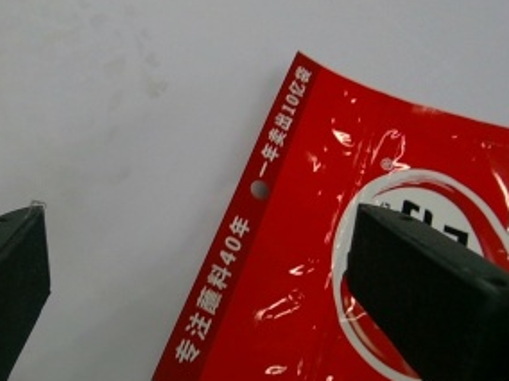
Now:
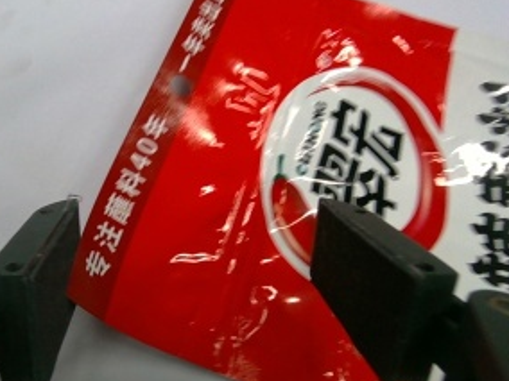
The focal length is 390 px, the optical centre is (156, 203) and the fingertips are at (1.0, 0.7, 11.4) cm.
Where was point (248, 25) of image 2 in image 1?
[316, 134]
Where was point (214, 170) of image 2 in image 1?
[290, 266]
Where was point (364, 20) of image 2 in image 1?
[424, 125]
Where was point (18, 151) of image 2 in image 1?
[123, 247]
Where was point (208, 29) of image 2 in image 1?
[282, 138]
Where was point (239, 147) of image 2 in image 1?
[312, 245]
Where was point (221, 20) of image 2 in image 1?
[292, 130]
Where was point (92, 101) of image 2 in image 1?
[184, 204]
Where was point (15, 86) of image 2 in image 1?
[119, 191]
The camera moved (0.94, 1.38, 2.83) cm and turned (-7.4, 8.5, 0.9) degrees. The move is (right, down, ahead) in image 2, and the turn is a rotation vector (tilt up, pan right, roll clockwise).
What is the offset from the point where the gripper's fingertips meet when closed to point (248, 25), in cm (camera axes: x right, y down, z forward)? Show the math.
Match in image 1: (316, 134)
Lens distortion: small
Corrected for the turn = (316, 134) rotated by (7.4, -8.5, -0.9) degrees = (254, 83)
Shift in y = 83 - 25 = 58 px
Pixels from centre = 83 - 203 = -120 px
Depth = (focal length * move down - pixels from centre * move ahead) / shift = (390 * 1.38 - (-120) * 2.83) / 58 = (538.2 - (-339.6)) / 58 = 877.8 / 58 = 15.1 cm
Right of the camera = (x - centre x) * depth / focal length = (248 - 156) * 15.1 / 390 = 3.6 cm
Down from the camera = (y - centre y) * depth / focal length = (25 - 203) * 15.1 / 390 = -6.9 cm
Offset = (right, down, depth) - fingertips = (3.6, -6.9, 15.1) - (1.0, 0.7, 11.4) = (2.6, -7.6, 3.7) cm
Between the fingers? no
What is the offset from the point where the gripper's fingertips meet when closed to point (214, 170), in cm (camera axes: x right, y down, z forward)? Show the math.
Match in image 1: (290, 266)
Lens distortion: small
Corrected for the turn = (290, 266) rotated by (7.4, -8.5, -0.9) degrees = (227, 212)
Shift in y = 212 - 170 = 42 px
Pixels from centre = 212 - 203 = 9 px
Depth = (focal length * move down - pixels from centre * move ahead) / shift = (390 * 1.38 - 9 * 2.83) / 42 = (538.2 - 25.47) / 42 = 512.73 / 42 = 12.2 cm
Right of the camera = (x - centre x) * depth / focal length = (214 - 156) * 12.2 / 390 = 1.8 cm
Down from the camera = (y - centre y) * depth / focal length = (170 - 203) * 12.2 / 390 = -1.0 cm
Offset = (right, down, depth) - fingertips = (1.8, -1.0, 12.2) - (1.0, 0.7, 11.4) = (0.8, -1.7, 0.8) cm
Between the fingers? maybe
